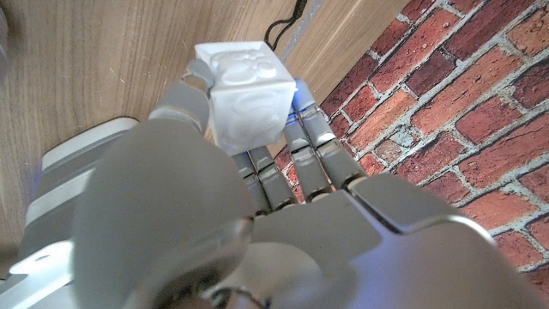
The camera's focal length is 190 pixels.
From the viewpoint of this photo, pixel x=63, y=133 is 11 in away.
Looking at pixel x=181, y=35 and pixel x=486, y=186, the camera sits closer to pixel x=181, y=35.
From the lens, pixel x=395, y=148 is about 19 in away.
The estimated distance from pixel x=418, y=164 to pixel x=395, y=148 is 2 in.
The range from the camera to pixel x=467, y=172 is 16 in.
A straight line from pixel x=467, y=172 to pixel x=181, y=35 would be 24 in long.
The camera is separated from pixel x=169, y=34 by 10 in.
